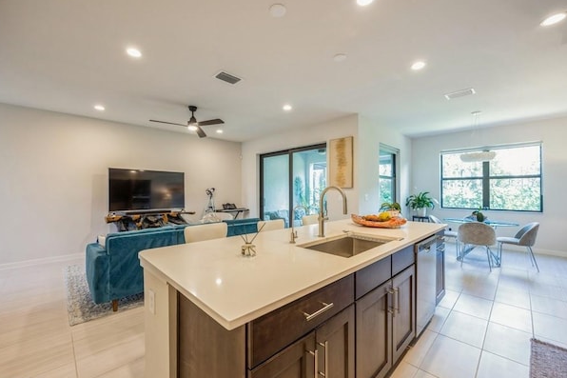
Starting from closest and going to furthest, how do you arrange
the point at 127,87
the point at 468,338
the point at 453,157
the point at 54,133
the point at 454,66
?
the point at 468,338
the point at 454,66
the point at 127,87
the point at 54,133
the point at 453,157

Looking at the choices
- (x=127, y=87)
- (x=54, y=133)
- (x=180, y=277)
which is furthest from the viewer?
(x=54, y=133)

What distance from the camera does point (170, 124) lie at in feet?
16.1

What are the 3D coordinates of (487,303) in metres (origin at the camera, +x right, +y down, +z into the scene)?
(2.37, 1.33, 2.77)

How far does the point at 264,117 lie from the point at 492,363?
4.43 meters

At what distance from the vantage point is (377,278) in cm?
145

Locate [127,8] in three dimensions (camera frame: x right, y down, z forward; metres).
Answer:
(-1.22, -1.40, 1.85)

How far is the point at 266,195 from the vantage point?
257 inches

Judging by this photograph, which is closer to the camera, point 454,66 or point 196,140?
point 454,66

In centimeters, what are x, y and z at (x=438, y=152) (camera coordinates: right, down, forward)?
(390, -91, 607)

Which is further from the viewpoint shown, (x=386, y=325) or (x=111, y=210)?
(x=111, y=210)

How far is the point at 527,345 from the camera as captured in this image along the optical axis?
6.66 feet

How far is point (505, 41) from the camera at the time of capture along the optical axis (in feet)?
7.55

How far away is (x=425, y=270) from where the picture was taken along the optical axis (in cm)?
210

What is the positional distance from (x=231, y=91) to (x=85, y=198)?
3680mm

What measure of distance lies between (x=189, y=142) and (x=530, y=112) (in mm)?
7058

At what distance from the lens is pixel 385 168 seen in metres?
5.89

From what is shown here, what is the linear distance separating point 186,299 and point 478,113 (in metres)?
5.53

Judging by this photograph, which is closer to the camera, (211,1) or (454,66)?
(211,1)

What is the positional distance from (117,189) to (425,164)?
723 centimetres

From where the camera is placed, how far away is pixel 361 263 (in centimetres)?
128

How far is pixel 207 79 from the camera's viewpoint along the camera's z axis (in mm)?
3048

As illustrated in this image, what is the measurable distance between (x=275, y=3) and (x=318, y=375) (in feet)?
7.72
